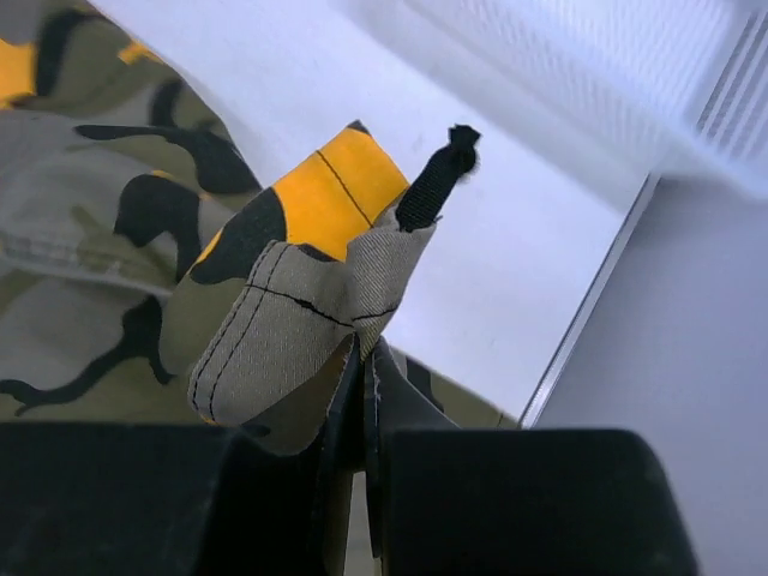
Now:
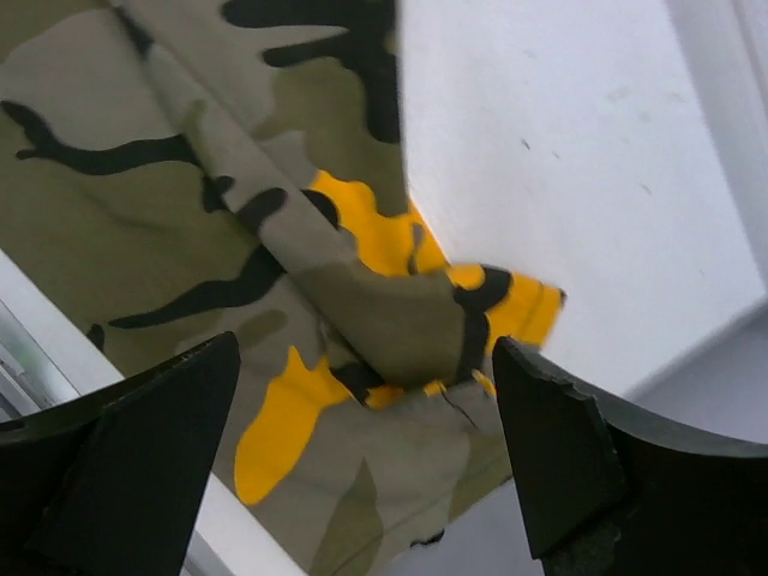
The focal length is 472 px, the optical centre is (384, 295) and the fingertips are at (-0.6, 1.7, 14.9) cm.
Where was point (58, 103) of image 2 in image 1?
[29, 365]
